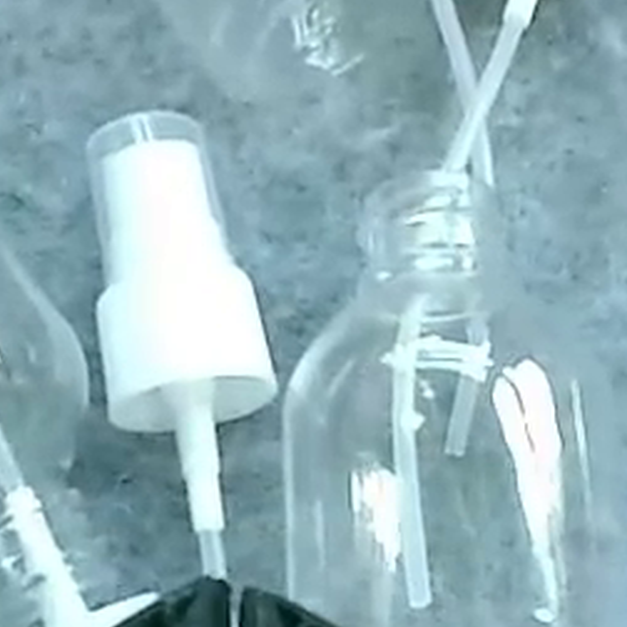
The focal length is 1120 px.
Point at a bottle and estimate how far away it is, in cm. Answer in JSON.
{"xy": [449, 526], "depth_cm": 15.3}
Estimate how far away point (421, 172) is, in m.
0.173
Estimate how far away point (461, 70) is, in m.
0.178
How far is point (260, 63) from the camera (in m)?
0.177
